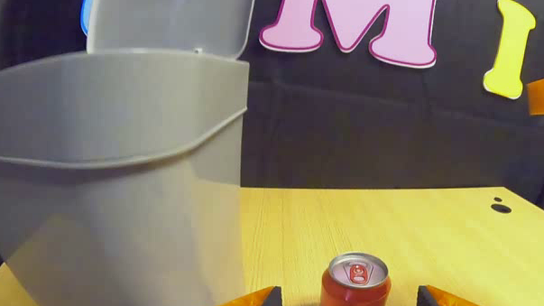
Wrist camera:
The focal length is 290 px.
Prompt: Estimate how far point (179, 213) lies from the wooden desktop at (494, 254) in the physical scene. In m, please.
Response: 0.498

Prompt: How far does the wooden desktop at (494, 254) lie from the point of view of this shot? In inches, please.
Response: 13.9

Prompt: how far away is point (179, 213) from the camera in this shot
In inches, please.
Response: 5.3

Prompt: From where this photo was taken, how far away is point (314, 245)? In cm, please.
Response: 43.0

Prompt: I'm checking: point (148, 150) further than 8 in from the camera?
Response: no

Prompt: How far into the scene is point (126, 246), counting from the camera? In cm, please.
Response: 11.8

